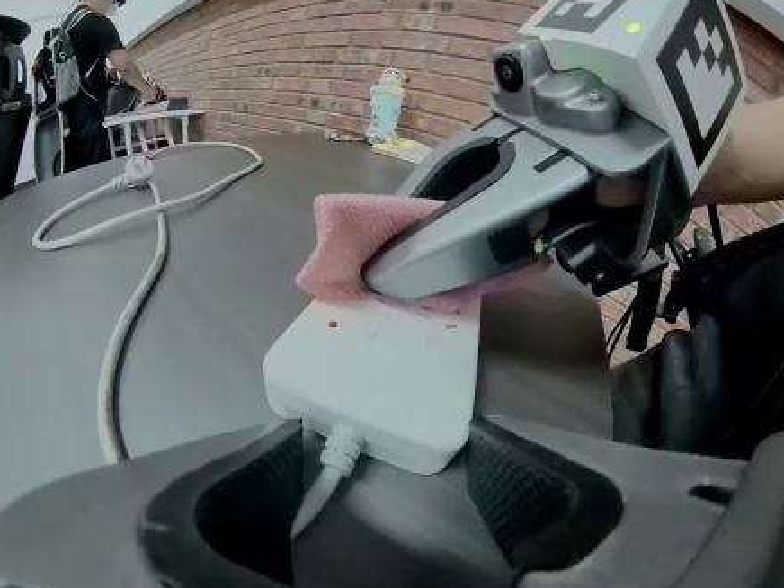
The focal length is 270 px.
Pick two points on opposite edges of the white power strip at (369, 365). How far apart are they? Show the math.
Physical size: about 6.8 cm
Edges: (367, 452), (372, 301)
Size in the image = sqrt((372 - 367)^2 + (452 - 301)^2) = 151 px
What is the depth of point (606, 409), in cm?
14.2
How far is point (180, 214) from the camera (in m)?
0.234
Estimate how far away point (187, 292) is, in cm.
15.6
